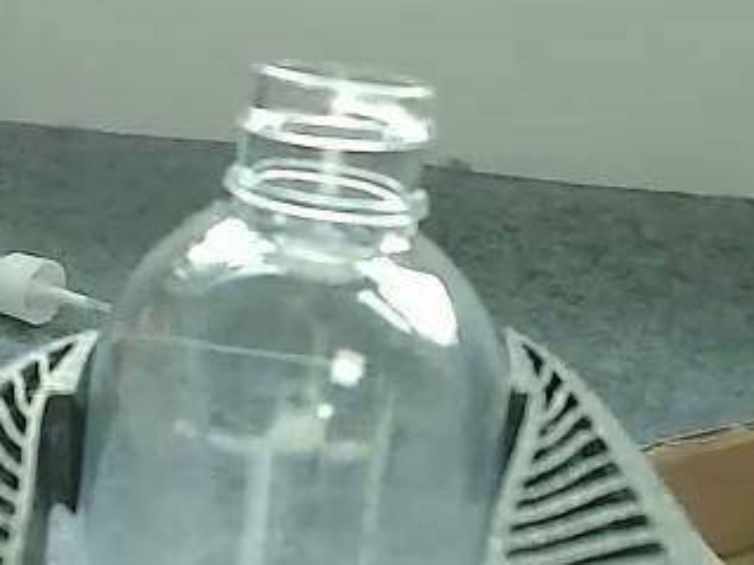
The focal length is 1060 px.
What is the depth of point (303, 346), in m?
0.108
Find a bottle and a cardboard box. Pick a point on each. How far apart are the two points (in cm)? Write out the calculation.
Bottle: at (296, 403), depth ≈ 10.7 cm
Cardboard box: at (726, 473), depth ≈ 26.9 cm
Difference across the image ≈ 12.9 cm
Depth difference = 26.9 − 10.7 = 16.2 cm
Total distance = √(difference across the image² + depth difference²) = √(12.9² + 16.2²) = 20.7 cm
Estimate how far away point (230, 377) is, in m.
0.109
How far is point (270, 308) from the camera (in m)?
0.109
